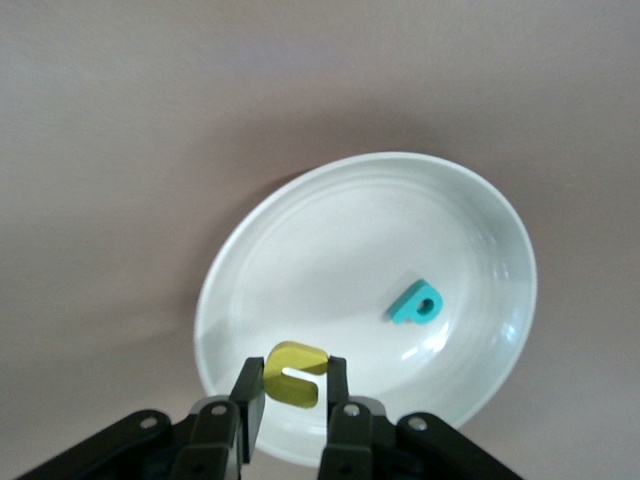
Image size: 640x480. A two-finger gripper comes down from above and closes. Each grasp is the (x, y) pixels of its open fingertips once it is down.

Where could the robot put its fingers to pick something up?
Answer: [[394, 285], [438, 326]]

